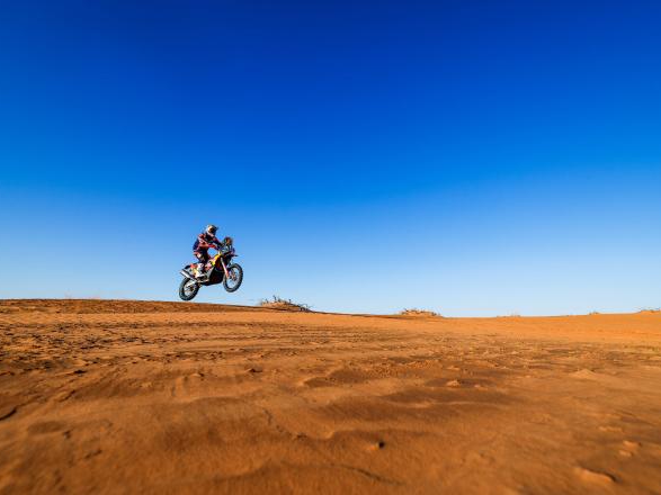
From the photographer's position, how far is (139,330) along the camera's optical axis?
6090 mm

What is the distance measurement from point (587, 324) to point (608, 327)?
2.58ft

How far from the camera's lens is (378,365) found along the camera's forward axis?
3.45m

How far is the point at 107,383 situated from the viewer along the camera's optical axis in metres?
2.37

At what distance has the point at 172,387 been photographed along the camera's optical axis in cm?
232

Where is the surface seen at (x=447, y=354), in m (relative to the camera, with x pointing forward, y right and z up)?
(4.33, 1.41, -1.31)

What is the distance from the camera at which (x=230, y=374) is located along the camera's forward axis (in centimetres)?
275

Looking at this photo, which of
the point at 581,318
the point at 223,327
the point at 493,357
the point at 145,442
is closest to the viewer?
the point at 145,442

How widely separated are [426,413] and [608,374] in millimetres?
2489

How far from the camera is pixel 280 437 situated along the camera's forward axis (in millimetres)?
1587

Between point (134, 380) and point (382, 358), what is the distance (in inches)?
94.7

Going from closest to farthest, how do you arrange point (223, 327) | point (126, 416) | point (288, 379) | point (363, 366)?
point (126, 416) < point (288, 379) < point (363, 366) < point (223, 327)

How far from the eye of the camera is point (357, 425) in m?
1.78

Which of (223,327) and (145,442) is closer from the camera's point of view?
(145,442)

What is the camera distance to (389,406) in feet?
6.93

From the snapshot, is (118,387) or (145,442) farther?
(118,387)

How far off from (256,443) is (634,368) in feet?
13.8

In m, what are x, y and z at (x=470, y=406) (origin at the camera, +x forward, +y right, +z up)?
(2.17, 0.85, -0.97)

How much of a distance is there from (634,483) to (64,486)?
1915mm

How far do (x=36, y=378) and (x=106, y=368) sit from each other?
1.45ft

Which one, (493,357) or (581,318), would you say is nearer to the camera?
(493,357)

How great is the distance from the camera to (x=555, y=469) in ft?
4.44

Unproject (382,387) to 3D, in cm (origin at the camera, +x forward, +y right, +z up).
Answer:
(257, 37, -101)
